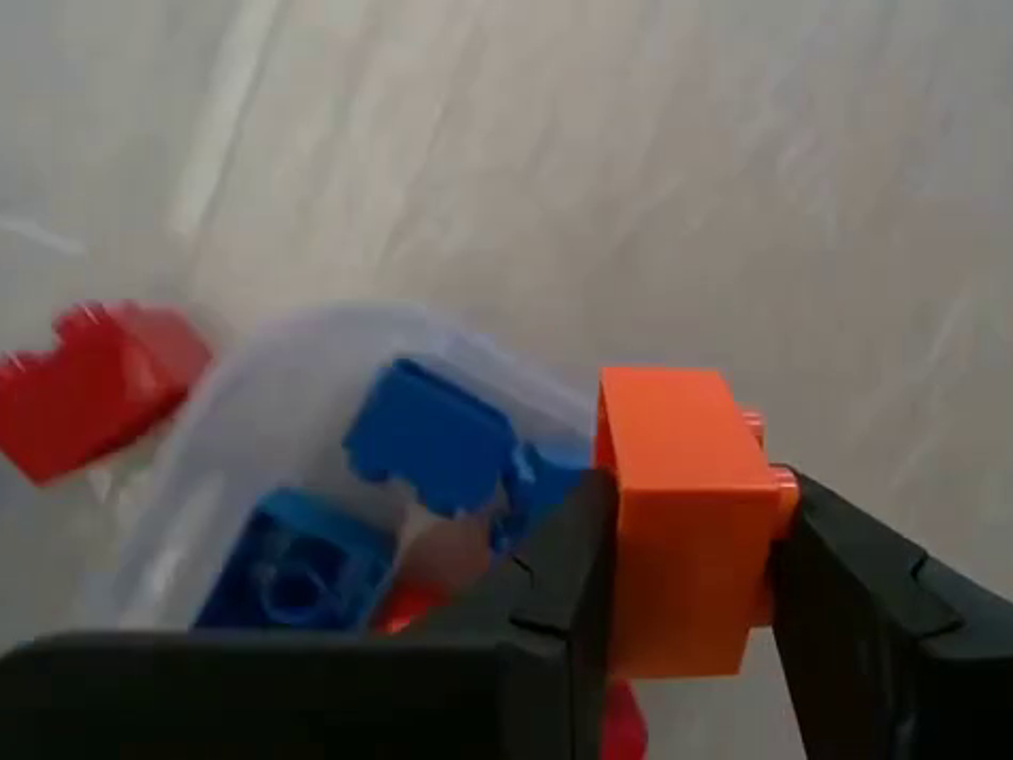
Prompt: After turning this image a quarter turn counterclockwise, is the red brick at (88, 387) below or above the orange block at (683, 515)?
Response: Below.

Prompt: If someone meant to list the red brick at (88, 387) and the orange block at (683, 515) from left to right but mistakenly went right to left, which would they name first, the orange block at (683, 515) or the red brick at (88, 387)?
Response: The orange block.

